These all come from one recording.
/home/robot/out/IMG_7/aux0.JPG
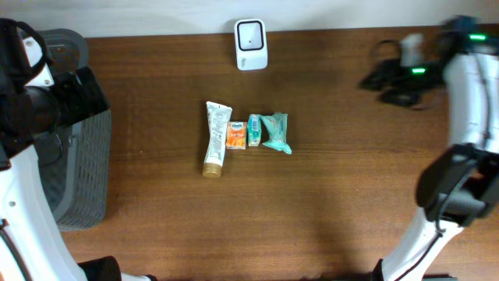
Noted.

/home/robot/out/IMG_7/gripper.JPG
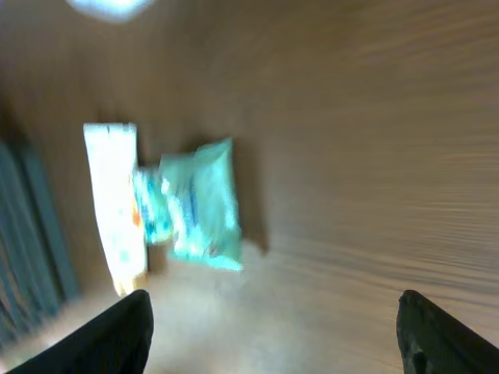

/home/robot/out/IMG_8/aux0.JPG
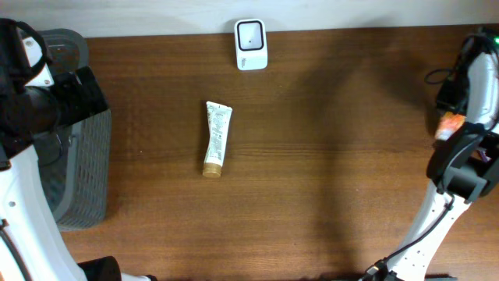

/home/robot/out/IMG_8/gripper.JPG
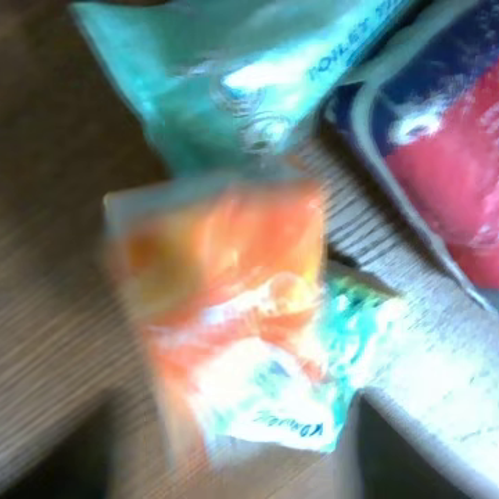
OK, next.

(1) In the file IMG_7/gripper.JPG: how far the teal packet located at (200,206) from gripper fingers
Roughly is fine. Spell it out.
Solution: Two hundred fifty-two millimetres.
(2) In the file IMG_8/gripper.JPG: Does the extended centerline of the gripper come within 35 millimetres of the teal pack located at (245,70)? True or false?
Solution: False.
